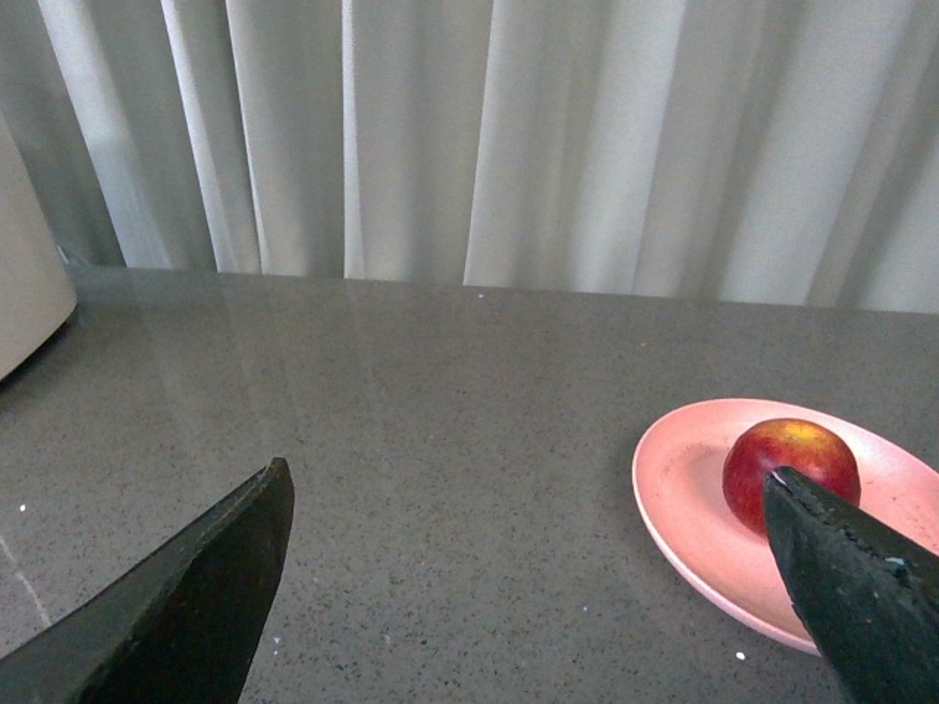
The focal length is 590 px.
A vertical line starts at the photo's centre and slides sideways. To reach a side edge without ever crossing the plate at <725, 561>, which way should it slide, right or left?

Left

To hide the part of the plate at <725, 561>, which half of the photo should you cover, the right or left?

Right

